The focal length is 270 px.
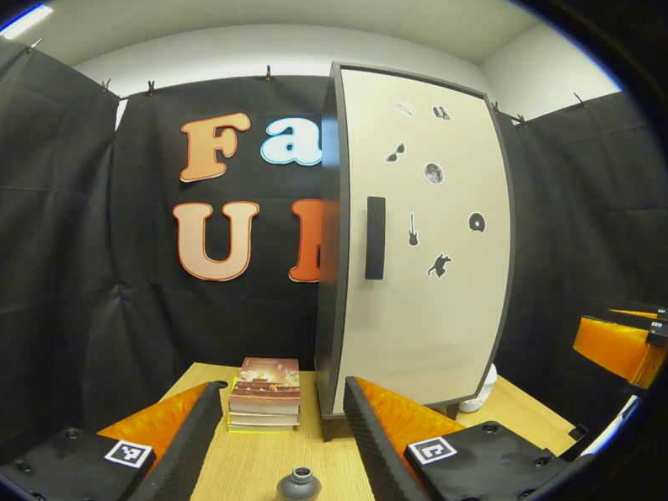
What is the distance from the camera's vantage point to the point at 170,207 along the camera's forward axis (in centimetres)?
86.4

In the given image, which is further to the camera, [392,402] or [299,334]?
[299,334]

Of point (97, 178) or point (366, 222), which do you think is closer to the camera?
point (366, 222)

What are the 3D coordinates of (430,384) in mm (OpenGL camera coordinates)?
(218, -309, -479)

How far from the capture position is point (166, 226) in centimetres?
86.5

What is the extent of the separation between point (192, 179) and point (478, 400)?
126.6cm

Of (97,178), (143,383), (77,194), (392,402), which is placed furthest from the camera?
(143,383)

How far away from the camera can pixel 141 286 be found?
32.61 inches

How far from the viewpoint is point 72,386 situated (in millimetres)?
456

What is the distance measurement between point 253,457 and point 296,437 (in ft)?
0.417

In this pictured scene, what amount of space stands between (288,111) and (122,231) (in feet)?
2.815

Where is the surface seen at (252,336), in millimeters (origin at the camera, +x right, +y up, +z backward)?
(-287, -356, -898)

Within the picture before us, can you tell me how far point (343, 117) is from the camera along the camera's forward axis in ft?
1.455

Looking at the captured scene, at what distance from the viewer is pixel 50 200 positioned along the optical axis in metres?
0.465

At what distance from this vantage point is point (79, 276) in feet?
1.945

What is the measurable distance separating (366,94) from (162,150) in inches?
33.18

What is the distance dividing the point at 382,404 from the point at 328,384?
40.6cm

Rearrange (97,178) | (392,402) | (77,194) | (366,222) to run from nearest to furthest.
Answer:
1. (392,402)
2. (366,222)
3. (77,194)
4. (97,178)

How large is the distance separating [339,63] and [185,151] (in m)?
0.724

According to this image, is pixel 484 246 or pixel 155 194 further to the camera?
pixel 155 194

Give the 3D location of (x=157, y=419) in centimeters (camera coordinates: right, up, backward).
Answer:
(-7.0, -8.2, -7.4)

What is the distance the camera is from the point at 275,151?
36.41 inches

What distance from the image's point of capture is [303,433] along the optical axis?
20.69 inches
